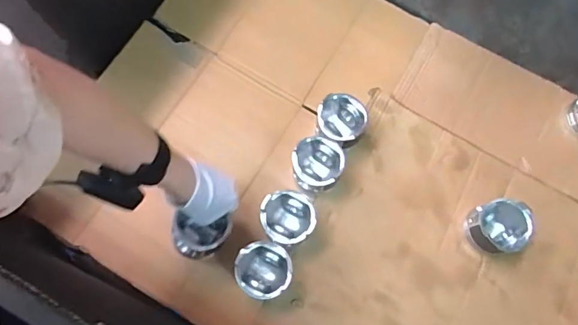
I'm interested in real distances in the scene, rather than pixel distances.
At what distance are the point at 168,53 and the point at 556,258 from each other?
0.77m

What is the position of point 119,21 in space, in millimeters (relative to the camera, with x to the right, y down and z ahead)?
(-330, -275, 866)

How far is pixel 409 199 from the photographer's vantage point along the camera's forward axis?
769 mm

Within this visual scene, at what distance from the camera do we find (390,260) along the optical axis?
0.74 metres

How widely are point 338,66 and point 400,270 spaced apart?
394 mm

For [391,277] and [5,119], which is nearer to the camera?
[5,119]

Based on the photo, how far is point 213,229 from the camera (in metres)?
0.69

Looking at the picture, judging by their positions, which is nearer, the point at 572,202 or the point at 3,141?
the point at 3,141

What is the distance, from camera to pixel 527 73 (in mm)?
835

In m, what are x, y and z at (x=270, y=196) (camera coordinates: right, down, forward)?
(-0.028, 0.051, 0.675)

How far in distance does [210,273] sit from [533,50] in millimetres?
687

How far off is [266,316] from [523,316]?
410 millimetres

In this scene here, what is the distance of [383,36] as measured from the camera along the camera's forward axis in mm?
862

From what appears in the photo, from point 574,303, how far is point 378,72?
1.665 ft

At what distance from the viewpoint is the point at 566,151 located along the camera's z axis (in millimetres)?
789

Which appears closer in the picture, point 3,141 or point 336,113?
point 3,141

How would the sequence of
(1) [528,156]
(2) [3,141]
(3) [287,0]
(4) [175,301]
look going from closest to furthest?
(2) [3,141] < (4) [175,301] < (1) [528,156] < (3) [287,0]

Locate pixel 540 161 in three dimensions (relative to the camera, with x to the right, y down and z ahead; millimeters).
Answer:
(444, -3, 785)

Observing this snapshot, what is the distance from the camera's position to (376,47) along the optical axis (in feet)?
2.82

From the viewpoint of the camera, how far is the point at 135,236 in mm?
739

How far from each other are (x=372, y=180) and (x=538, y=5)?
38.4 centimetres

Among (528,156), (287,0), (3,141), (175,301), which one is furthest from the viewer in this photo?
(287,0)

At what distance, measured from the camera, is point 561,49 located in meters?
0.76
